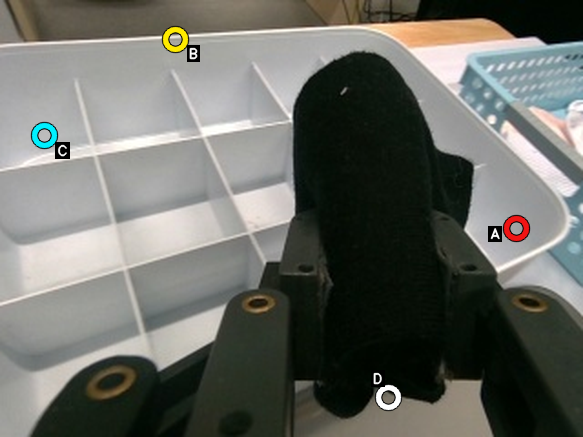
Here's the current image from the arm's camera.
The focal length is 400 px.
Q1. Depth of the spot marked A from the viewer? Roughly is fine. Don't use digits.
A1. two hundred fifty-nine millimetres

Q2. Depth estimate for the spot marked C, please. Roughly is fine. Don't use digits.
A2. two hundred eighty-three millimetres

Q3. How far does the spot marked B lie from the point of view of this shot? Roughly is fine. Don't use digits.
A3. two hundred eighty-one millimetres

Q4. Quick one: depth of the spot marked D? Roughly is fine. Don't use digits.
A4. two hundred twenty millimetres

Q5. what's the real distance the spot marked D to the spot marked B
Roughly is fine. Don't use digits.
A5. two hundred seventy-one millimetres

